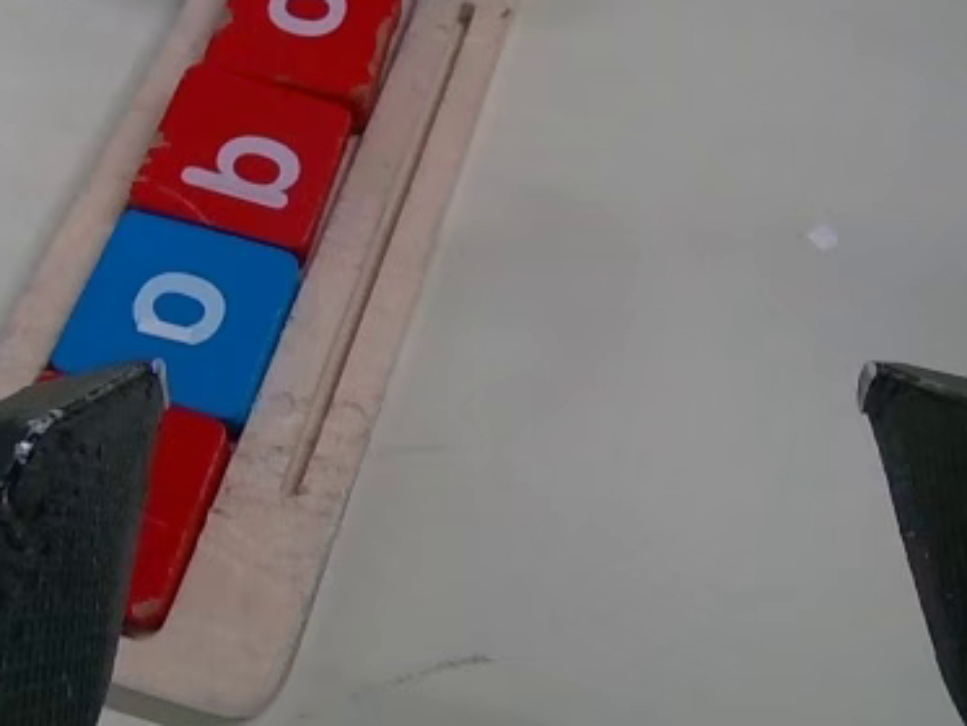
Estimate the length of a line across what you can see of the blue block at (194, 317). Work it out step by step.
Real size ≈ 3.0 cm
Edges: (89, 284), (277, 344)
Size in the image = √((277 - 89)² + (344 - 284)²) = 197 px
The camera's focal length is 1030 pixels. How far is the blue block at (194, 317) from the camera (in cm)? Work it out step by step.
Depth = focal length · real size / size in the image = 1030 · 3.0 / 197 = 15.7 cm
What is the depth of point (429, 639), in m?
0.142
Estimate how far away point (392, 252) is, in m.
0.165
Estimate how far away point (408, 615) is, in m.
0.143
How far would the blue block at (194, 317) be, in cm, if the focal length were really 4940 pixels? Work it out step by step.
Depth = focal length · real size / size in the image = 4940 · 3.0 / 197 = 75.2 cm
